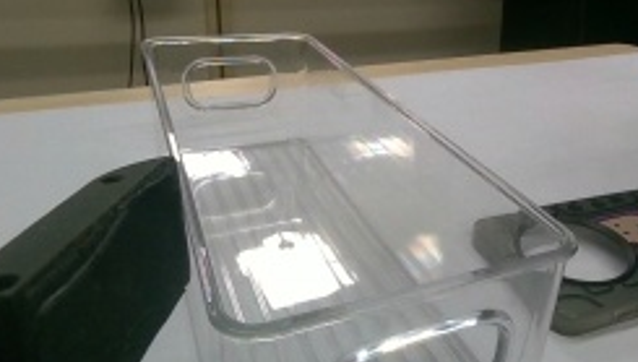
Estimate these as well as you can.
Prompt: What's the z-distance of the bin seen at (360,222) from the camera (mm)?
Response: approximately 296 mm

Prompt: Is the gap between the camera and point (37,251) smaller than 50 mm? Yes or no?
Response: no

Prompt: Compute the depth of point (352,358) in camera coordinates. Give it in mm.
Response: approximately 136 mm

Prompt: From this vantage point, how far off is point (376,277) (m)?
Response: approximately 0.259 m

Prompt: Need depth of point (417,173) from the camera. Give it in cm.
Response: approximately 23.3 cm

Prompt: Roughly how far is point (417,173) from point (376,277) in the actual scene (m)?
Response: approximately 0.056 m

